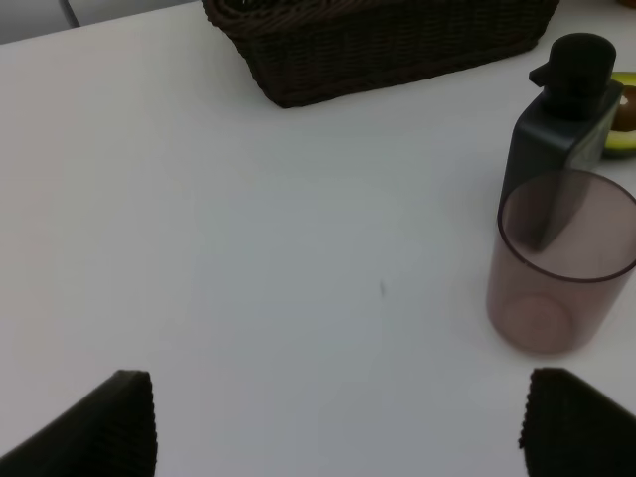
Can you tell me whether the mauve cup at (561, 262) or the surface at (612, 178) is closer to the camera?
mauve cup at (561, 262)
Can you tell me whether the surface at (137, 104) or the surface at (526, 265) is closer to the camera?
surface at (526, 265)
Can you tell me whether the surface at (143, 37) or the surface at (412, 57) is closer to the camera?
surface at (412, 57)
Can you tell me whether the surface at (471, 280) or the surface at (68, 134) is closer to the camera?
surface at (471, 280)
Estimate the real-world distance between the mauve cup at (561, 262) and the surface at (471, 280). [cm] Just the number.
5.7
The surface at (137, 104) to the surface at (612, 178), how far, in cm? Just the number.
38.1
